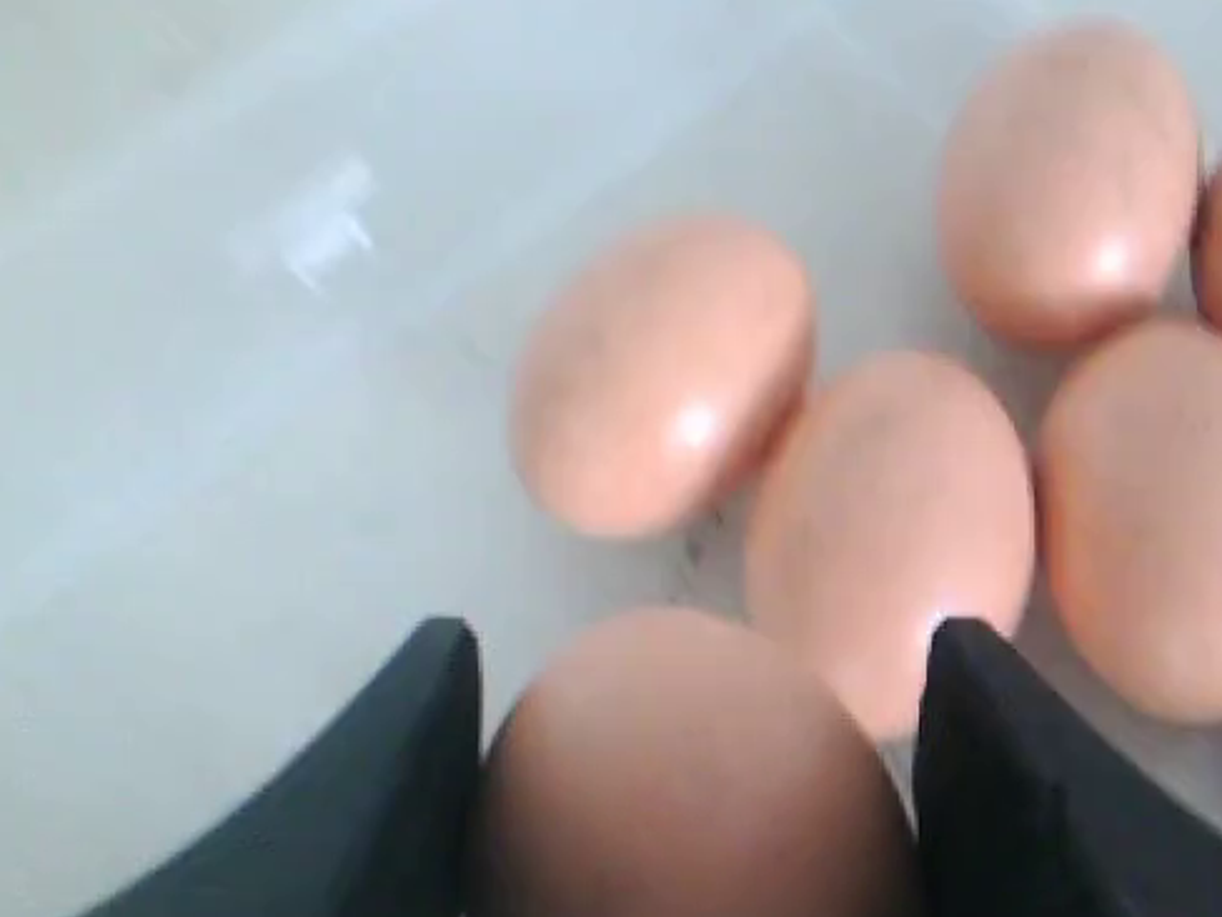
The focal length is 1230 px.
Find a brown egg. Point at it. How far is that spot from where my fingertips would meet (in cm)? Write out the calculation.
Where the fingertips would meet: pixel (707, 706), depth ≈ 12.0 cm
Brown egg: pixel (1185, 487), depth ≈ 18.1 cm
Ahead = object depth - fingertip depth = 18.1 - 12.0 = 6.1 cm
Right of the fingertips ≈ 6.9 cm
Down from the fingertips ≈ -1.6 cm
Straight-line distance = √(ahead² + right² + down²) = √(6.1² + 6.9² + (-1.6)²) = 9.3 cm
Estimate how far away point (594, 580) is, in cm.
21.9
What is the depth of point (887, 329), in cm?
23.8
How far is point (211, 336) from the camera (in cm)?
24.4
